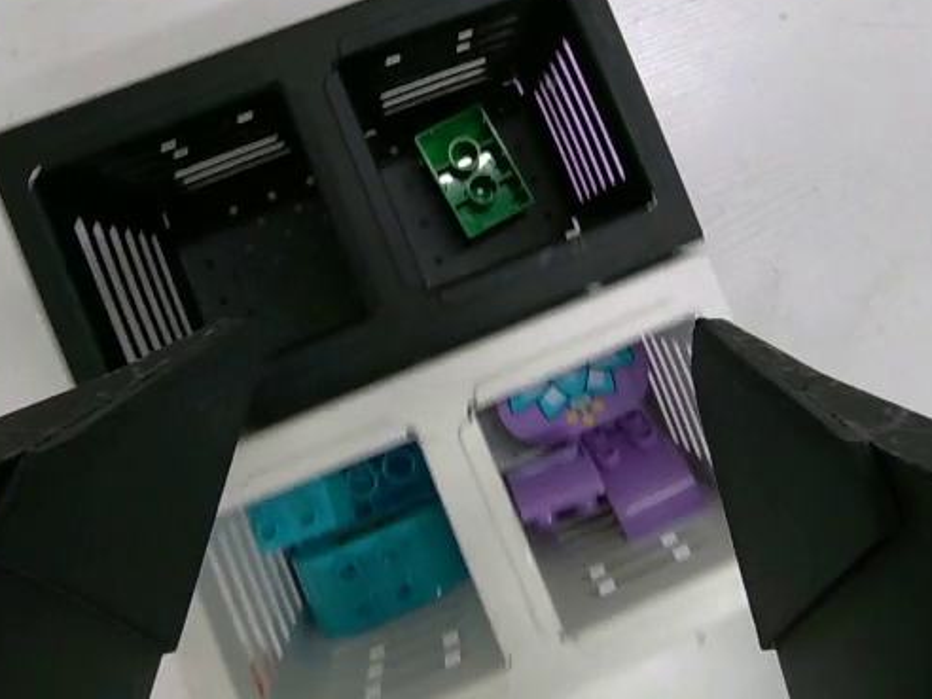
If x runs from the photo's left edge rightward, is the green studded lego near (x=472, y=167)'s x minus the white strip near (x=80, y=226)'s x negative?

no

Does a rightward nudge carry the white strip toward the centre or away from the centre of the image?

toward the centre

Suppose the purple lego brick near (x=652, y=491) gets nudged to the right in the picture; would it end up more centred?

no

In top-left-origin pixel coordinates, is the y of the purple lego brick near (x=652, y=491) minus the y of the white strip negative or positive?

positive

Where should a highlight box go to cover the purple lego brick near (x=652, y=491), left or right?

right

